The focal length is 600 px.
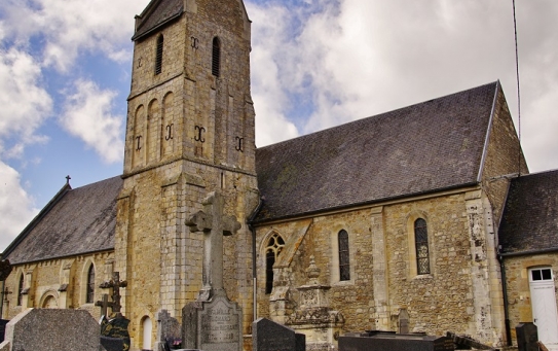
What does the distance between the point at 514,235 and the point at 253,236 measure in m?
10.5

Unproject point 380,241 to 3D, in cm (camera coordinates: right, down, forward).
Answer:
(355, 229, 2078)

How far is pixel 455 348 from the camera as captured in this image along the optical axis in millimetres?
16358

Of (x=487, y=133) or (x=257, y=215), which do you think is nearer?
(x=487, y=133)

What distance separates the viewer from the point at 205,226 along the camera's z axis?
13.8 m

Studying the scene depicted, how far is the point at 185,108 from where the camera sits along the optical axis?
77.4 ft

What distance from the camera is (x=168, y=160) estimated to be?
77.1 feet

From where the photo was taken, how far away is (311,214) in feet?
75.8

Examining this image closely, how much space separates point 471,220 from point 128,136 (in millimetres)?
14723

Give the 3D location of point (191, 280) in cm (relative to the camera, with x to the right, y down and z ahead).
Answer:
(-318, 381, 2182)

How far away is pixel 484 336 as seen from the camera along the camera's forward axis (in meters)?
17.9

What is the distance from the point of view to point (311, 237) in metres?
23.0

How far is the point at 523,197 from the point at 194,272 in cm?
1202

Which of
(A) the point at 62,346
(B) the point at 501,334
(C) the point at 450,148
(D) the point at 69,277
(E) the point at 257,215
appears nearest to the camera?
(A) the point at 62,346

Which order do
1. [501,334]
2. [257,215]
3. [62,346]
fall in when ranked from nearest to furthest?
[62,346] → [501,334] → [257,215]

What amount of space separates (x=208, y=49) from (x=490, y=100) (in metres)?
11.6

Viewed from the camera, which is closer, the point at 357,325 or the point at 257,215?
the point at 357,325

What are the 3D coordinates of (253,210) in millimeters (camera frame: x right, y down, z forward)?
(-1095, 1490, 25516)

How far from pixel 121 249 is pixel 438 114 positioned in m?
13.8

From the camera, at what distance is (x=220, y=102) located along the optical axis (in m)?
25.3

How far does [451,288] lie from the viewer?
62.3 ft

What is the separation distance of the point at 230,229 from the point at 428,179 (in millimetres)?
8839

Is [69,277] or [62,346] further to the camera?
[69,277]
